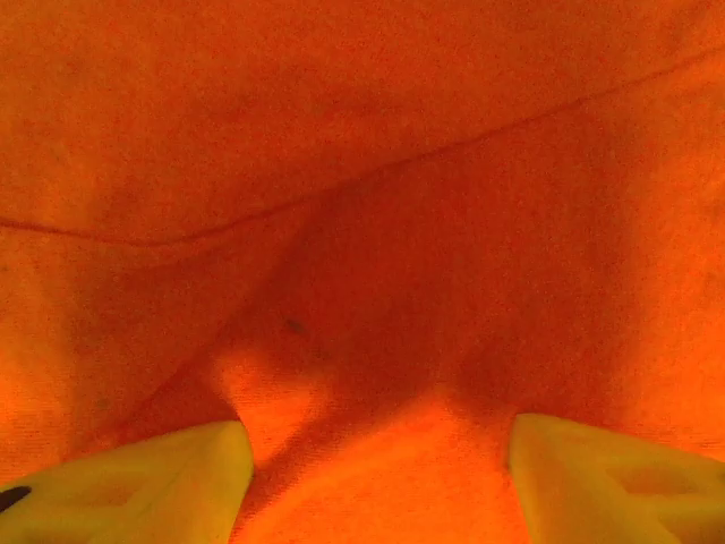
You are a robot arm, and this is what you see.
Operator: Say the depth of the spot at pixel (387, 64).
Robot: 75 millimeters.
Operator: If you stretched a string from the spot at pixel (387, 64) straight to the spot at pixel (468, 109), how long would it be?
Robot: 16 millimeters.
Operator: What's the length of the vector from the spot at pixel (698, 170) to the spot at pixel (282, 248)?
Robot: 78 millimeters.
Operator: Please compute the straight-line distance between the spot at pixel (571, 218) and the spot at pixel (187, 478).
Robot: 80 millimeters.
